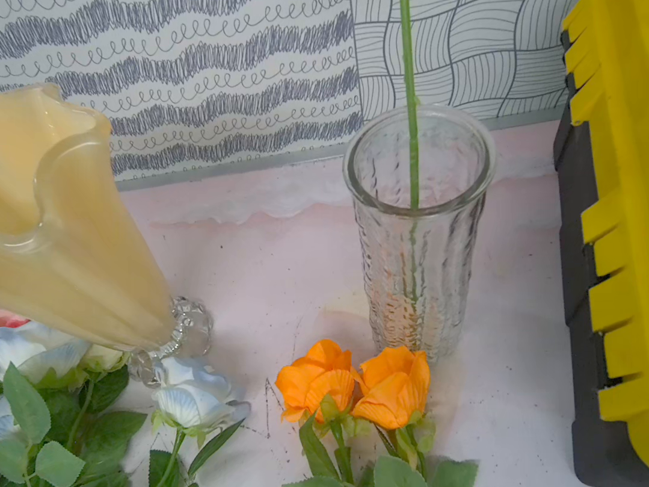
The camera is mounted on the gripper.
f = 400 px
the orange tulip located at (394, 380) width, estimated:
5.1 cm
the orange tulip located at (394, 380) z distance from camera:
30.1 cm
